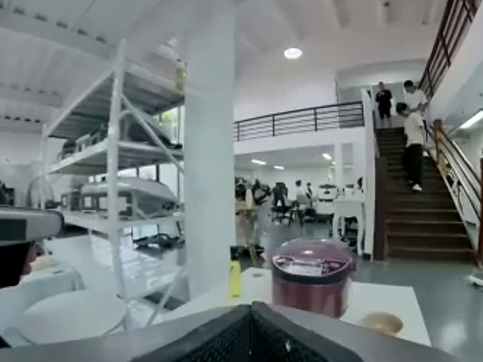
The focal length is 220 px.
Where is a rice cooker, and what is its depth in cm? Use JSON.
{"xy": [314, 276], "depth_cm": 53.1}
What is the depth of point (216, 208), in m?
1.32
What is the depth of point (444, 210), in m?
2.69
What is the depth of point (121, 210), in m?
1.14
